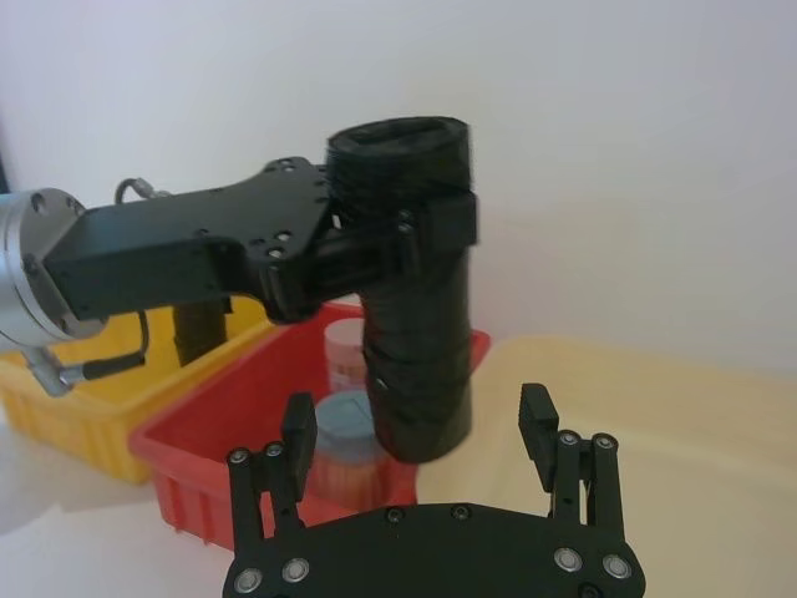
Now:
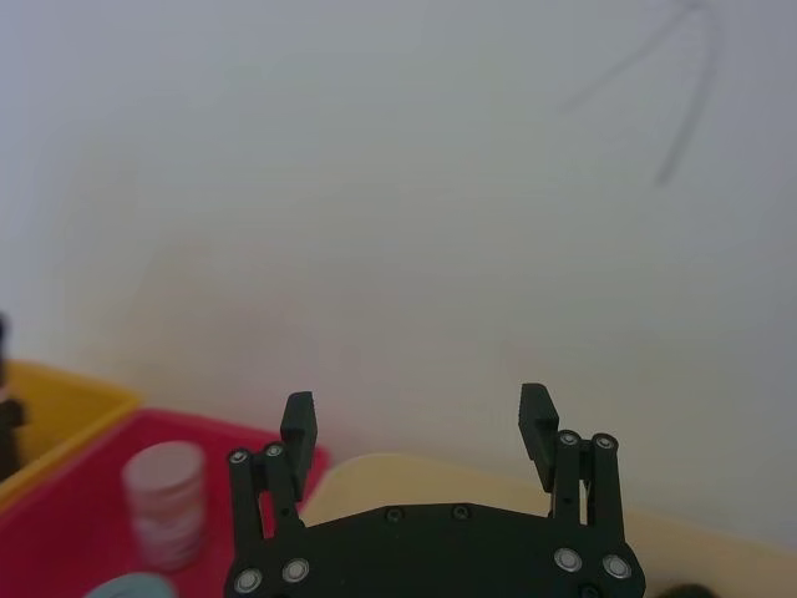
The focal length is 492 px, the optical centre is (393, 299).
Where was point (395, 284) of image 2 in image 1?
[551, 184]
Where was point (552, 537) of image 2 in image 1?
on the gripper
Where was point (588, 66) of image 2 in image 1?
out of view
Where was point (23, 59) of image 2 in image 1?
[224, 22]
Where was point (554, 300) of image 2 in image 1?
[712, 186]
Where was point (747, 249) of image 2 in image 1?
out of view
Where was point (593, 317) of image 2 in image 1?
[754, 200]
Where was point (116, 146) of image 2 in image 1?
[298, 86]
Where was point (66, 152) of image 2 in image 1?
[255, 98]
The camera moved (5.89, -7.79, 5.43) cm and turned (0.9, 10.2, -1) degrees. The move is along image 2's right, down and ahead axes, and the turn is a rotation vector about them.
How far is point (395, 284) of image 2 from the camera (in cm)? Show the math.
In image 1: (551, 184)
Lens distortion: small
Corrected for the turn = (551, 184) rotated by (-0.9, -10.2, 1) degrees = (460, 198)
Disparity in y = 198 - 284 = -86 px
Pixels from centre = 198 - 299 = -101 px
Depth = (focal length * move down - pixels from centre * move ahead) / disparity = (492 * (-7.79) - (-101) * 5.43) / (-86) = (-3832.68 - (-548.43)) / (-86) = -3284.25 / (-86) = 38.2 cm
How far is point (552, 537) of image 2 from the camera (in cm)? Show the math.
In image 1: it moves with the camera, so can't triangulate
Estimated depth ~ 10.5 cm
